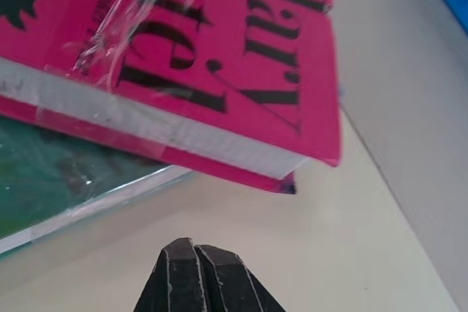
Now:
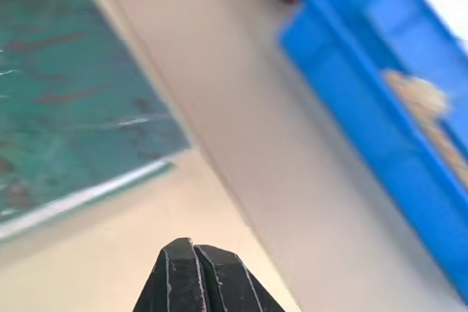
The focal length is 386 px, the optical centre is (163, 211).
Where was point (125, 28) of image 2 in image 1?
out of view
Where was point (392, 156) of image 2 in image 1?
out of view
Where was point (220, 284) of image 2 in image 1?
on the gripper
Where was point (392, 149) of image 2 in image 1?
out of view
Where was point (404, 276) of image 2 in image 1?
out of view
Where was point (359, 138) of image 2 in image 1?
out of view
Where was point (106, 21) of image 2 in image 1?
out of view
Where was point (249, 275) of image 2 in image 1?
on the gripper
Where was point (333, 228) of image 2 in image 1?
out of view
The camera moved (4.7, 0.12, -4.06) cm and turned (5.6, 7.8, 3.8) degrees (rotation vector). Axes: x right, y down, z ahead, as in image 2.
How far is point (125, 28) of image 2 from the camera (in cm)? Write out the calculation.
In image 1: out of view, so can't triangulate
Depth by eye ≈ 30.6 cm
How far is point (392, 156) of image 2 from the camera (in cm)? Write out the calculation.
In image 1: out of view, so can't triangulate
Depth by eye ≈ 34.0 cm
